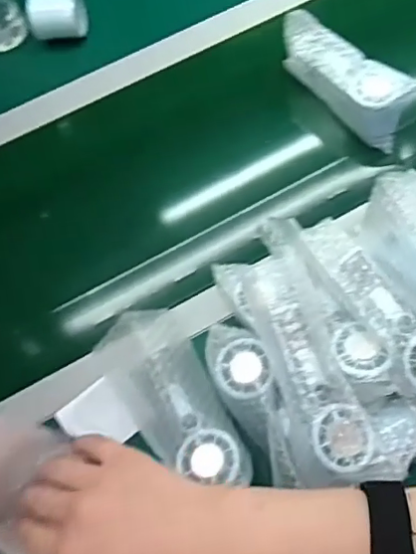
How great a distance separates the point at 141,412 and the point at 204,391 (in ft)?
0.215

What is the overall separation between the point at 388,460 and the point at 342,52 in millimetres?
463

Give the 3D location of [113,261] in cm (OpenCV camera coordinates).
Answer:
(-16.6, -2.9, 107.5)

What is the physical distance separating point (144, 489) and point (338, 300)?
9.87 inches

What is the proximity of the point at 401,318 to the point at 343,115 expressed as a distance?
0.298 m

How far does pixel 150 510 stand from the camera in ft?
1.063

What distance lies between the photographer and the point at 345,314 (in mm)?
498

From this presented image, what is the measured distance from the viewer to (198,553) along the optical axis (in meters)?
0.317

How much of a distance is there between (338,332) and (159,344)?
0.617 ft

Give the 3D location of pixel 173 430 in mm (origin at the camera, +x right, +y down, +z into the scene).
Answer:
(-29, 143, 541)

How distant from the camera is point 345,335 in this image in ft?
1.621

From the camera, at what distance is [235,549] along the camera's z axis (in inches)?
12.32

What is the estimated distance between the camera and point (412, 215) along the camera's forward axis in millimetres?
472

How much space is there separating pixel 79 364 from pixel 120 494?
11.34 inches

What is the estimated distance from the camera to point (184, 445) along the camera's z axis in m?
0.525

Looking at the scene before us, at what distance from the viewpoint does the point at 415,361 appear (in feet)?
1.532

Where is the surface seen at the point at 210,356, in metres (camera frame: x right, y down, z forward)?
(0.005, 0.076, 0.547)

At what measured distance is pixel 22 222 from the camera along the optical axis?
0.954 meters
